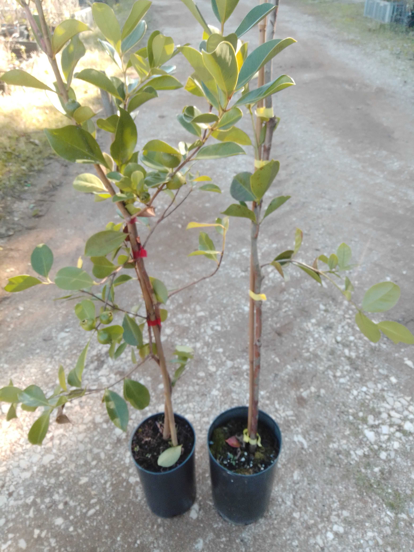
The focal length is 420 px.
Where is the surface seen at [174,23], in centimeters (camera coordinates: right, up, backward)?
(-69, 526, -877)

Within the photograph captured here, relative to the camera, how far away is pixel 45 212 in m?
3.38

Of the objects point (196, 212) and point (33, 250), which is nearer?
point (33, 250)

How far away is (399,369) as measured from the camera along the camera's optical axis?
2.03 metres

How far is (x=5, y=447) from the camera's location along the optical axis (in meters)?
1.80

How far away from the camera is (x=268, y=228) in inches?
119

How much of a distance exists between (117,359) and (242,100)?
174cm

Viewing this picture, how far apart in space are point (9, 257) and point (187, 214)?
131cm

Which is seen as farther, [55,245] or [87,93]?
[87,93]

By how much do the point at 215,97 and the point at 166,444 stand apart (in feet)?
3.69

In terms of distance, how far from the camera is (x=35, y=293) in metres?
2.69

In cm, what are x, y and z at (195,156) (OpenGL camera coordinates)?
(-2, 22, -79)

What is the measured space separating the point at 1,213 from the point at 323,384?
2.73 metres

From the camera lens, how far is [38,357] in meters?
2.23

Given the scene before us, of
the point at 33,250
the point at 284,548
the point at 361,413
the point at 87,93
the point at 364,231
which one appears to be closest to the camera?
the point at 33,250

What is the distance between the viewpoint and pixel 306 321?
2301 mm

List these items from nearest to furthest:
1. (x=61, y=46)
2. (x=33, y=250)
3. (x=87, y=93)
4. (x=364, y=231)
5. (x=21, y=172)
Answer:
(x=61, y=46)
(x=33, y=250)
(x=364, y=231)
(x=21, y=172)
(x=87, y=93)

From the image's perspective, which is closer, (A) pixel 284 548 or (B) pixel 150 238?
(A) pixel 284 548

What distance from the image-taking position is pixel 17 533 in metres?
1.51

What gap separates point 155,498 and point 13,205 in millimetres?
2751

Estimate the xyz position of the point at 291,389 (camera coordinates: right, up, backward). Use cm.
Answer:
(39, -53, -197)

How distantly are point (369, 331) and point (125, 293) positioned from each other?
1894 millimetres

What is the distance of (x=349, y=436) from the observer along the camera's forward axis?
177 cm
